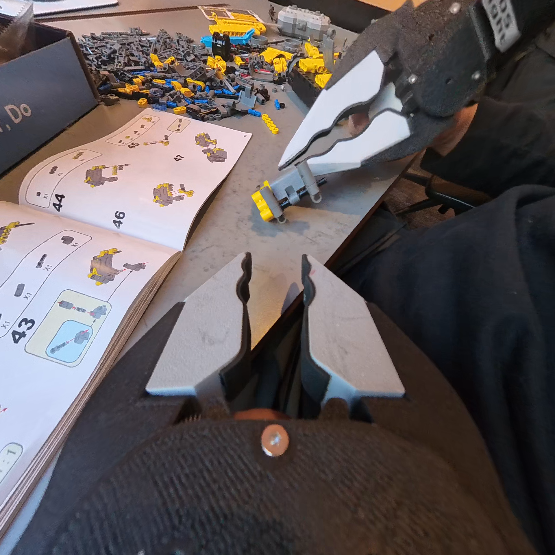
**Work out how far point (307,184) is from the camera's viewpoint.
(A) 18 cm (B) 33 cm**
A

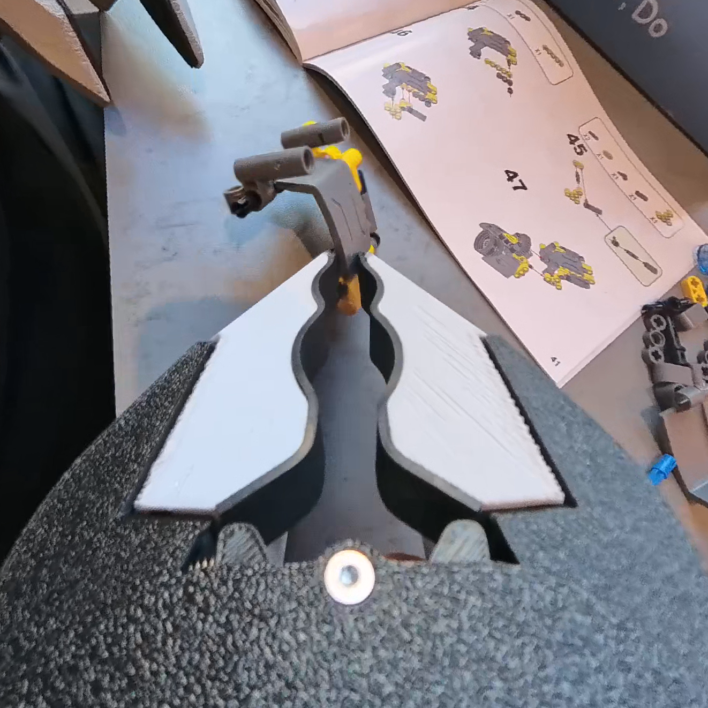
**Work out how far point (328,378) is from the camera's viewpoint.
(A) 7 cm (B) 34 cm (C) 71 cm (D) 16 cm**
D

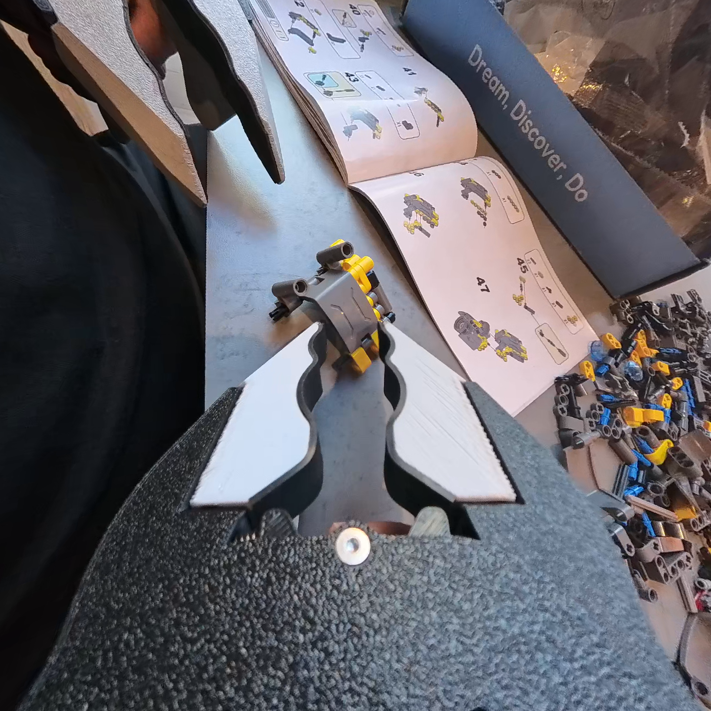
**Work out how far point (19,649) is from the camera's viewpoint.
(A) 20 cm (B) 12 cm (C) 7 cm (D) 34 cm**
B

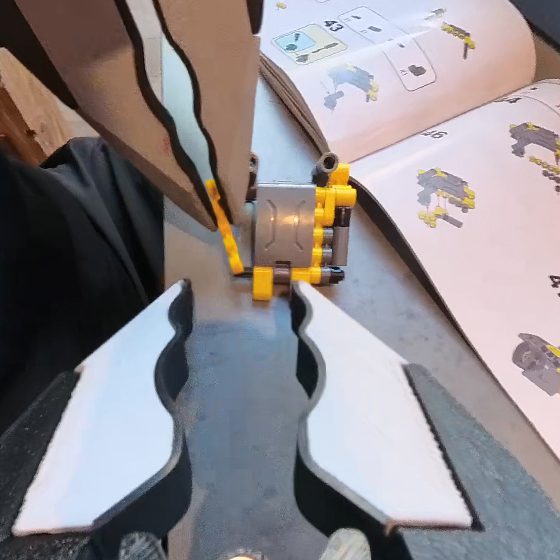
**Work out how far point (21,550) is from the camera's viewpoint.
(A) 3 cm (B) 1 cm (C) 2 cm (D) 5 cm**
D

